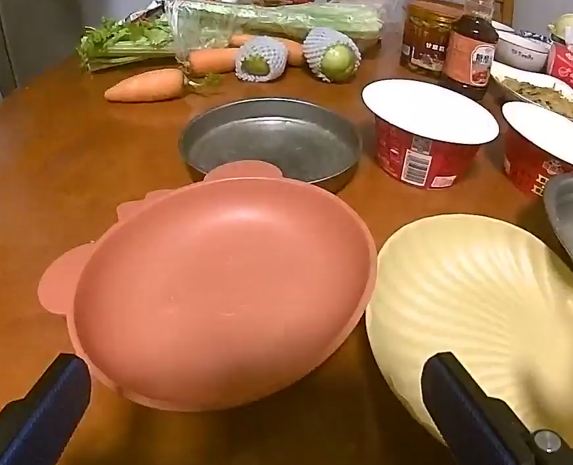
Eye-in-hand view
Compare the point at (x=266, y=11) with the round brown wooden table at (x=0, y=189): which one is closer to the camera?
=> The round brown wooden table at (x=0, y=189).
Work out how far the point at (x=454, y=149) is from the camera's viewpoint.
=> 10.1 inches.
dist the round brown wooden table at (x=0, y=189) to the point at (x=152, y=384)?
=> 9.4 inches.
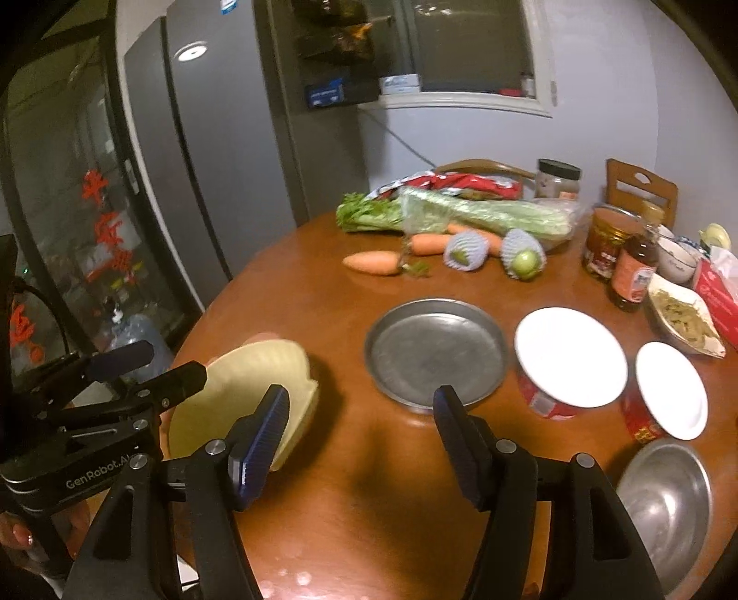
Compare the metal pan at (x=435, y=351) with the tabletop at (x=286, y=286): which one is closer to the camera?
=> The metal pan.
Work out how far the point at (x=318, y=195) is from the camera's viewpoint.
=> 39.0 inches.
dist the tabletop at (x=286, y=286) to the metal pan at (x=435, y=351)?
=> 9.3 inches.
